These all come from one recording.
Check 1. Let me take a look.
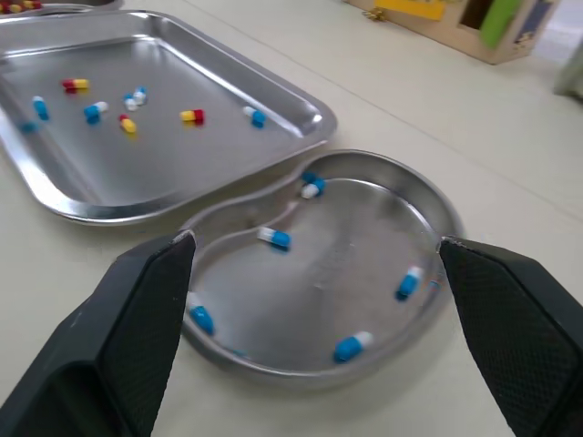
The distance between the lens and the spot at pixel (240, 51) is 15.7 in.
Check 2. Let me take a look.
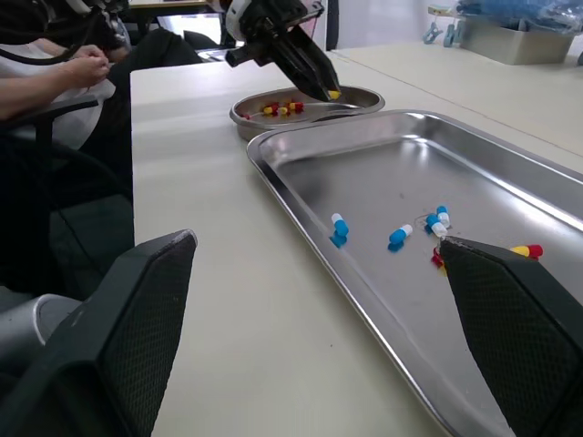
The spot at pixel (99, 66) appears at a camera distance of 32.0 in.
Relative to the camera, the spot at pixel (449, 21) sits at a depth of 28.2 in.
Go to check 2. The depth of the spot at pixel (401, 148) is 13.4 in.
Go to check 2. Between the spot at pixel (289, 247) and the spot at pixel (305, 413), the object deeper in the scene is the spot at pixel (289, 247).
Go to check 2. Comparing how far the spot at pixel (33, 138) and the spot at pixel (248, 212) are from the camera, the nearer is the spot at pixel (248, 212).
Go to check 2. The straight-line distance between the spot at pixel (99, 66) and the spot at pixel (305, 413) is 36.0 in.
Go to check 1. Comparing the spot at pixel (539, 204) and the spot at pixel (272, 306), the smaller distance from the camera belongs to the spot at pixel (272, 306).
